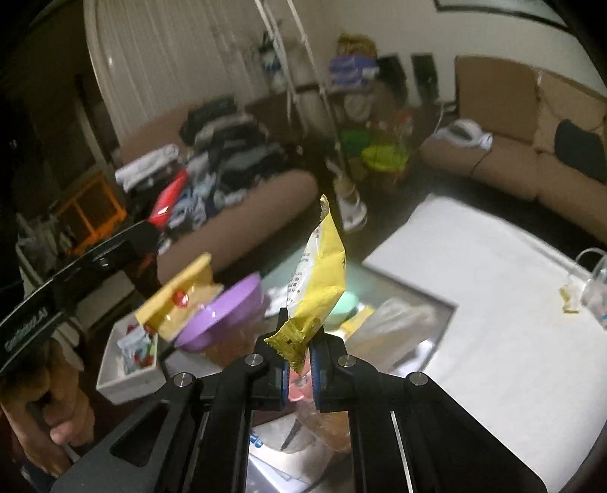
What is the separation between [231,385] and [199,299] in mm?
276

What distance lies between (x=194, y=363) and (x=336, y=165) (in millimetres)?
1253

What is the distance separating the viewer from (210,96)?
42.15 inches

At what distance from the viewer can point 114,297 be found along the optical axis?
1.46 meters

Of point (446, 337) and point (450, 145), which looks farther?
point (450, 145)

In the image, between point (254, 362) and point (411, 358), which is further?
point (411, 358)

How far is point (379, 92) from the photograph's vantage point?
1.30 m

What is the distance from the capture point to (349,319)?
350 millimetres

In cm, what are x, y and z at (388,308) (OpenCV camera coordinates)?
(7.9, 4.9, 19.0)

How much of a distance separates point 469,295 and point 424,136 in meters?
0.95

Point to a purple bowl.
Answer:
(224, 314)

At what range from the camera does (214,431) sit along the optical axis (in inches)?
1.81

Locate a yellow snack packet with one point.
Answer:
[318,288]

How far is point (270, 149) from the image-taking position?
0.89m

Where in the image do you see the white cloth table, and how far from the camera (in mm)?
[493,302], 302 mm

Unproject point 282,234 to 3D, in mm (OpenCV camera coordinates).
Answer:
(-60, -67, 889)

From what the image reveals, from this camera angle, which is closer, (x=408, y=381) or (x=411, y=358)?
(x=408, y=381)

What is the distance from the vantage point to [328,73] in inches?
56.38

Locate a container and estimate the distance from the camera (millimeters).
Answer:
(436, 302), 241 millimeters

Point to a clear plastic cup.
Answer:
(596,280)

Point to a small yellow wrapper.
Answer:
(569, 300)

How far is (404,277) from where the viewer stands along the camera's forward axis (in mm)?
421

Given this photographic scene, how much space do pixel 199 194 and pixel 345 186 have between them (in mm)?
753
